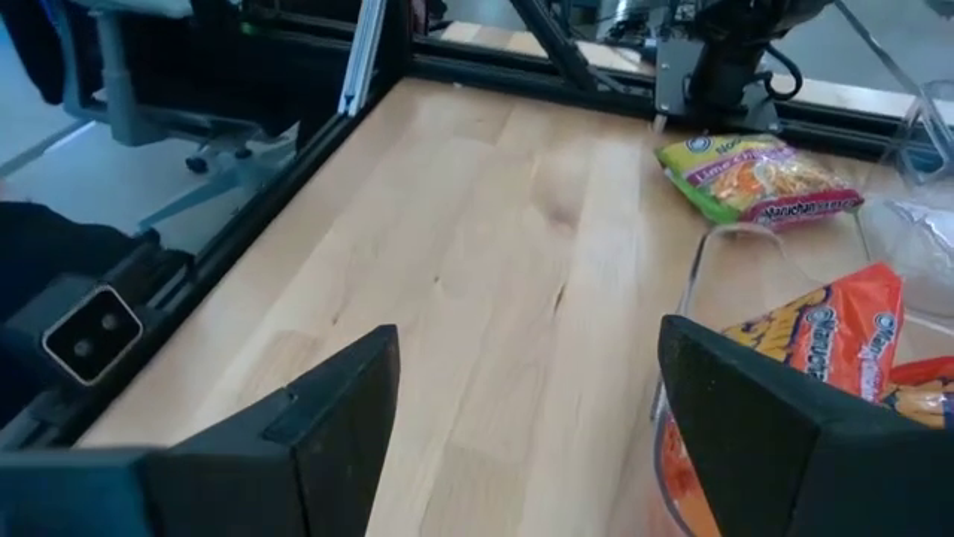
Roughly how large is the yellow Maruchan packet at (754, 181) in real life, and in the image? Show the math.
True size ≈ 13.5 cm
Edge pixels: (673, 181), (844, 181)
Size in pixels = 844 − 673 = 171 px
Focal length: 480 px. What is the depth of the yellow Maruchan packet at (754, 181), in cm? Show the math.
Distance = focal length × true size / size in pixels = 480 × 13.5 / 171 = 37.9 cm
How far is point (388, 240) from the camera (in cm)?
37.1
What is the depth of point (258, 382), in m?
0.28
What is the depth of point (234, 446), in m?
0.06
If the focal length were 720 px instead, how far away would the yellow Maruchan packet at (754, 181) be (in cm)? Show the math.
Distance = focal length × true size / size in pixels = 720 × 13.5 / 171 = 56.8 cm
